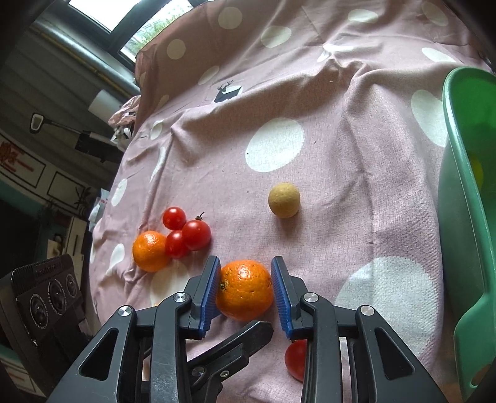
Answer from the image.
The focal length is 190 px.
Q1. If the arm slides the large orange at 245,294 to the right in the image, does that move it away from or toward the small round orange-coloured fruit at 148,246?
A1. away from

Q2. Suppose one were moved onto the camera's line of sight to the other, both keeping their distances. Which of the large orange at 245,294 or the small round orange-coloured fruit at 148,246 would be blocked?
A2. the small round orange-coloured fruit

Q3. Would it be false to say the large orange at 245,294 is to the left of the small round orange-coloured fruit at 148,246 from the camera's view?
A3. yes

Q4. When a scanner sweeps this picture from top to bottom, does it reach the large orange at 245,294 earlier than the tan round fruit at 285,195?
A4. no

